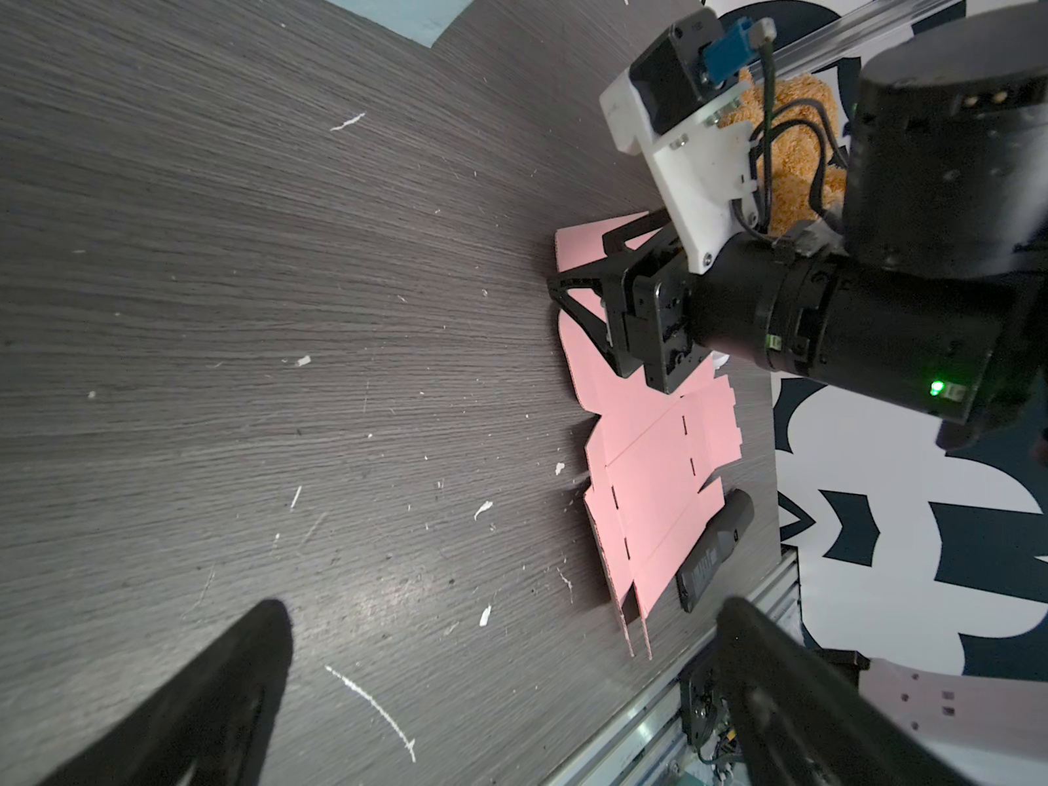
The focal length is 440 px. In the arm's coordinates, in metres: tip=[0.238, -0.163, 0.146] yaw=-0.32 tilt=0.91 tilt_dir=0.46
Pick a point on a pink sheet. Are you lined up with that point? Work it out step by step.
Pink sheet: pixel (659, 443)
Going straight down, the gripper lands at: (282, 529)
Offset right in the picture ≈ 0.338 m
Offset up in the picture ≈ 0.030 m
Picture right, in the arm's axes = (cos(yaw), sin(yaw)) = (cos(-0.32), sin(-0.32)) = (0.949, -0.315)
Picture up, in the arm's axes = (-sin(yaw), cos(yaw)) = (0.315, 0.949)
Move = offset right × picture right + offset up × picture up = 0.338 × (0.949, -0.315) + 0.030 × (0.315, 0.949) = (0.330, -0.078) m
New position = tip + move = (0.238, -0.163) + (0.330, -0.078) = (0.568, -0.241) m
Distance to move = √(0.330² + (-0.078)²) = 0.339 m
Lined up (within 0.02 m)? 0.339 ≥ 0.02, so no
